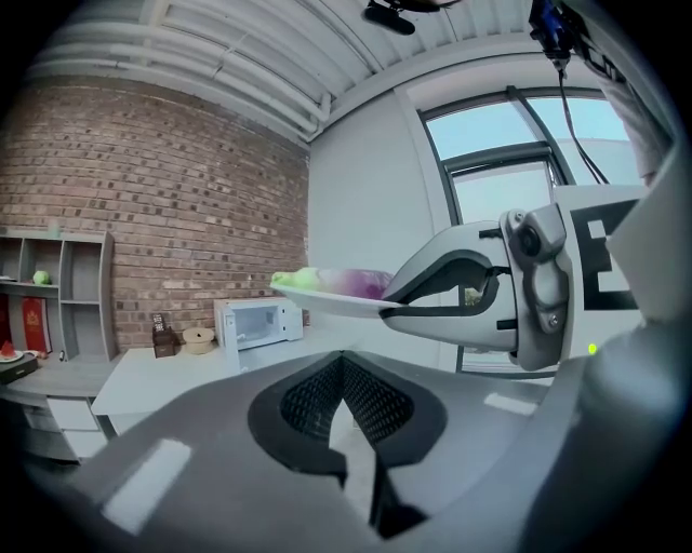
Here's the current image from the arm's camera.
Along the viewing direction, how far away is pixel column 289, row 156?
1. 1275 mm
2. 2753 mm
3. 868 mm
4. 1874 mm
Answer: 1. 1275 mm
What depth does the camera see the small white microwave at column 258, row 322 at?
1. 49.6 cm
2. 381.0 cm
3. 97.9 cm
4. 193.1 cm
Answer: 3. 97.9 cm
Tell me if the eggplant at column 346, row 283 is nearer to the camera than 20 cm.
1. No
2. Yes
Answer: 2. Yes
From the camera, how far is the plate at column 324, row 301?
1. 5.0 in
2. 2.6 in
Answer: 1. 5.0 in
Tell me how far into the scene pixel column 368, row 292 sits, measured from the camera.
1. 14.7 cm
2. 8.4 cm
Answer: 1. 14.7 cm
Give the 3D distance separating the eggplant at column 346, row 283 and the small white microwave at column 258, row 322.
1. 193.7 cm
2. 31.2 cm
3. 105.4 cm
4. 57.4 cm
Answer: 3. 105.4 cm
